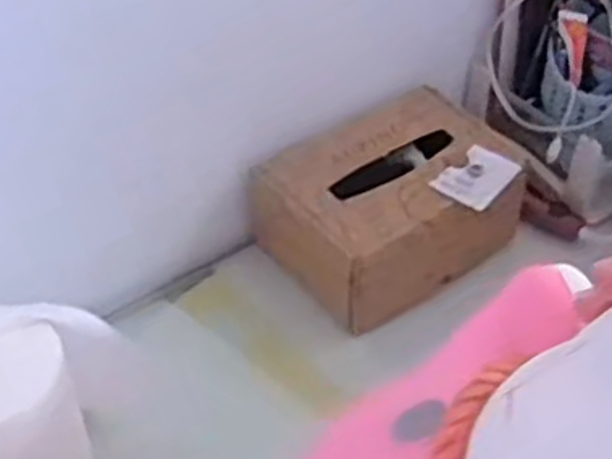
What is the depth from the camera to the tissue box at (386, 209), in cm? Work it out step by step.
Edge pixels: (279, 266), (509, 140)
Real span parallel to the image plane ~ 21.3 cm
Apparent span = sqrt((509 - 279)**2 + (266 - 140)**2) = 262 px
Focal length ~ 930 px
Depth = focal length * real span / apparent span = 930 * 21.3 / 262 = 75.6 cm
